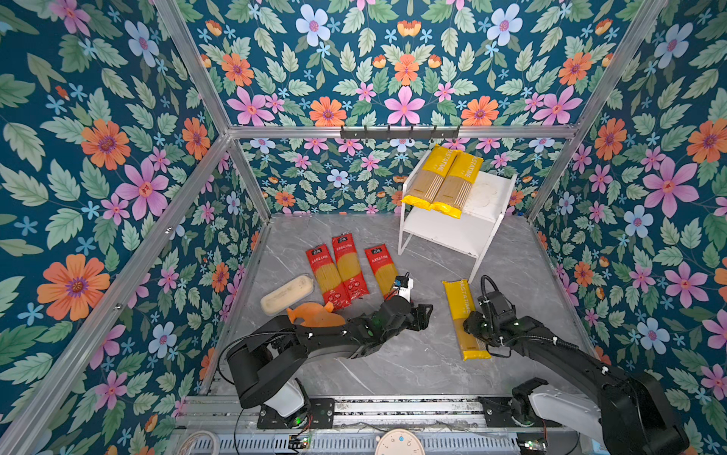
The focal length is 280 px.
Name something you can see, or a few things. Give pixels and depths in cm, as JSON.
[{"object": "black hook rail", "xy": [388, 134], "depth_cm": 92.7}, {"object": "white two-tier shelf", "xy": [482, 216], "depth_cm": 77.5}, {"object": "aluminium base rail", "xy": [358, 411], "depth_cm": 77.1}, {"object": "white round timer", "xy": [400, 441], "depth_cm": 69.5}]
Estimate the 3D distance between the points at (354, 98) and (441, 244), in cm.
54.5
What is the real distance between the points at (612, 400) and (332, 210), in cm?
108.5
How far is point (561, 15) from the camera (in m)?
0.71
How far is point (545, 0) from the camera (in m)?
0.69
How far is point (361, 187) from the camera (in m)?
1.16
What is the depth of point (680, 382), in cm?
64.6
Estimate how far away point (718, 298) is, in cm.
56.9
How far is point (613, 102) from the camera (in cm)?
82.6
